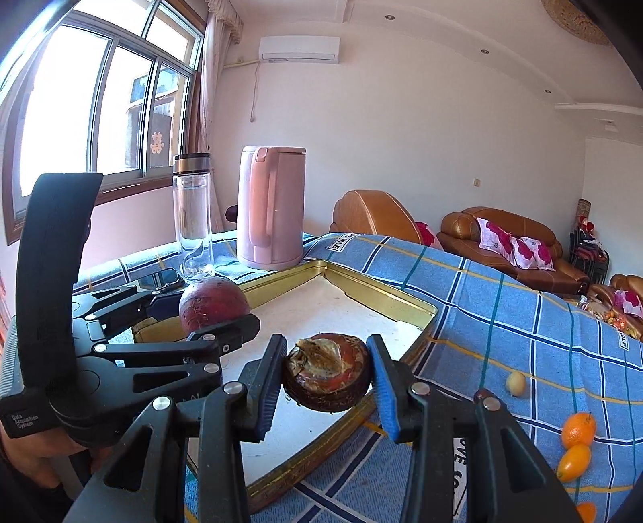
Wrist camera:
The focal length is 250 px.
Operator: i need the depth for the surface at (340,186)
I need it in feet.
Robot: Its depth is about 7.9 ft.
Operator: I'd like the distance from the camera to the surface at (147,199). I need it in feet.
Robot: That's 4.1 ft.
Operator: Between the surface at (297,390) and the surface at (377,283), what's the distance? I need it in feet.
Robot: Around 0.8 ft.
